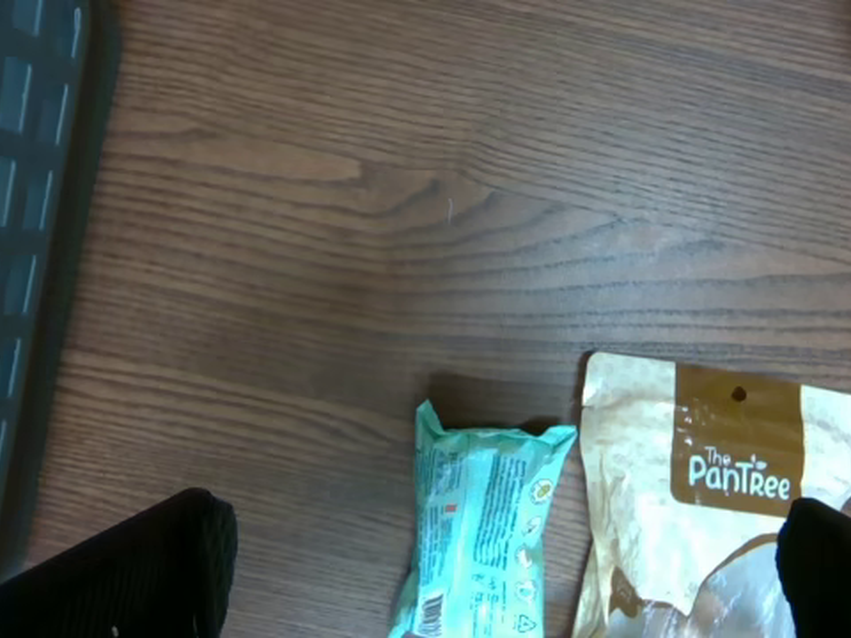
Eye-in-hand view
Where, right or left, would the PanTree pouch at (x=710, y=443) be in a top-bottom flipped copy of the picture?
right

If you listed the objects in the order a Hebrew reader scans a line, which comes first, the green packet at (x=486, y=470) or the PanTree pouch at (x=710, y=443)?
the PanTree pouch

